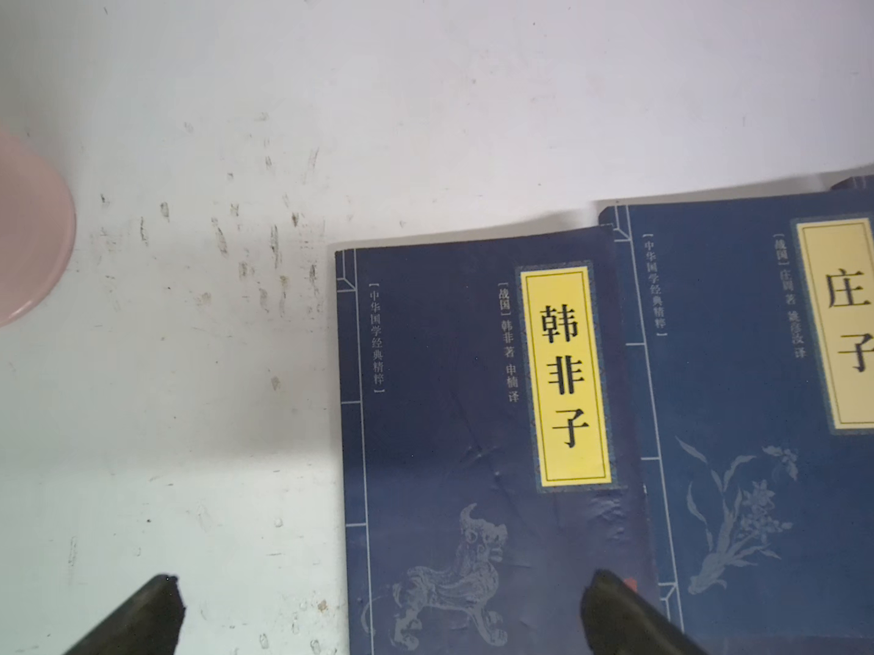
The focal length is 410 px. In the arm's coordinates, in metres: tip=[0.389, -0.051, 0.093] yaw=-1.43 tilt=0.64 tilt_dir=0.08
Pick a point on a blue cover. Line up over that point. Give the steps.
Blue cover: pixel (815, 524)
Going straight down, the gripper lands at: (377, 523)
Offset right in the picture: about 0.188 m
Offset up in the picture: about -0.002 m
Picture right, in the arm's axes = (cos(yaw), sin(yaw)) = (cos(-1.43), sin(-1.43)) = (0.140, -0.990)
Picture up, in the arm's axes = (-sin(yaw), cos(yaw)) = (0.990, 0.140)
Move = offset right * picture right + offset up * picture up = 0.188 * (0.140, -0.990) + (-0.002) * (0.990, 0.140) = (0.024, -0.186) m
Goal = tip + move = (0.389, -0.051) + (0.024, -0.186) = (0.413, -0.237) m
Distance to move = sqrt(0.024^2 + (-0.186)^2) = 0.188 m
Lined up already (within 0.02 m)? 0.188 >= 0.02, so no
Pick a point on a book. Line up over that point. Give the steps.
Book: pixel (494, 479)
Going straight down, the gripper lands at: (377, 523)
Offset right in the picture: about 0.050 m
Offset up in the picture: about 0.017 m
Picture right, in the arm's axes = (cos(yaw), sin(yaw)) = (cos(-1.43), sin(-1.43)) = (0.140, -0.990)
Picture up, in the arm's axes = (-sin(yaw), cos(yaw)) = (0.990, 0.140)
Move = offset right * picture right + offset up * picture up = 0.050 * (0.140, -0.990) + 0.017 * (0.990, 0.140) = (0.024, -0.047) m
Goal = tip + move = (0.389, -0.051) + (0.024, -0.047) = (0.413, -0.098) m
Distance to move = sqrt(0.024^2 + (-0.047)^2) = 0.053 m
Lined up already (within 0.02 m)? 0.053 >= 0.02, so no
